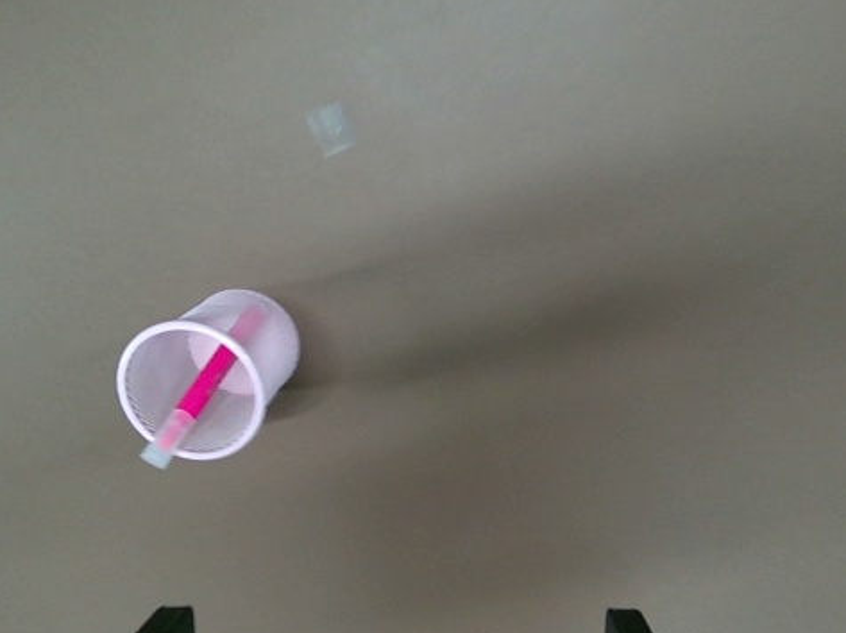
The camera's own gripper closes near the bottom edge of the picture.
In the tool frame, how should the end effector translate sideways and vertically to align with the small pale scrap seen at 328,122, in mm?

68 millimeters to the left, then 192 millimeters up

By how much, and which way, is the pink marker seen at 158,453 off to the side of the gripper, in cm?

16.8 centimeters to the left

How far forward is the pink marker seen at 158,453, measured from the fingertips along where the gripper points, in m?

0.259 meters

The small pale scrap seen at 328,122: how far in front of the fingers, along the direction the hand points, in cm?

30.2 centimeters

